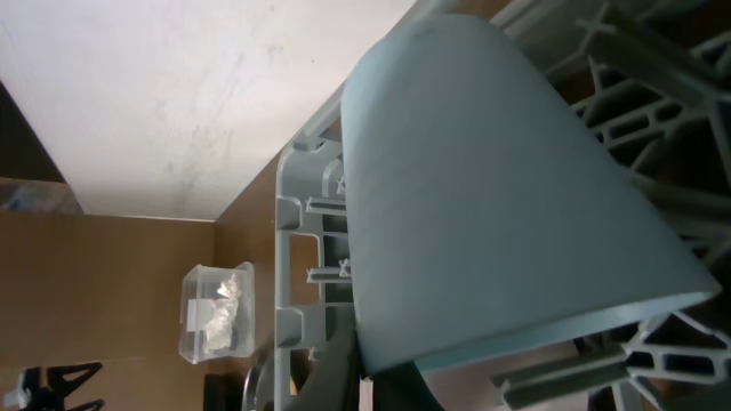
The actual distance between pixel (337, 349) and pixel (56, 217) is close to 128.1 centimetres.
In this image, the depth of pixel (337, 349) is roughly 7.6 centimetres.
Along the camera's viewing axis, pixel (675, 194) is 14.7 centimetres out.
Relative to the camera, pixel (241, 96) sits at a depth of 48.9 centimetres.
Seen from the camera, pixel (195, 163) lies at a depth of 72.4 centimetres.
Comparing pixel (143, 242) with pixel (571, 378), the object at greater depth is pixel (143, 242).
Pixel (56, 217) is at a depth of 103.1 centimetres.
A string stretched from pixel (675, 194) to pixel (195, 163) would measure 73.7 centimetres.
